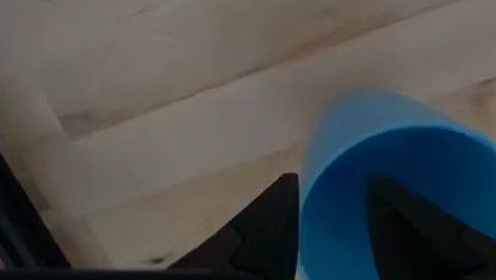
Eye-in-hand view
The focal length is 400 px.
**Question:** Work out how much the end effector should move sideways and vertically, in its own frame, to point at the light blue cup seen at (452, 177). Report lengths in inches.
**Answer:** right 2.2 in, down 1.0 in

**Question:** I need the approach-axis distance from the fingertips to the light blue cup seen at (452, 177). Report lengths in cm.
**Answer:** 5.7 cm

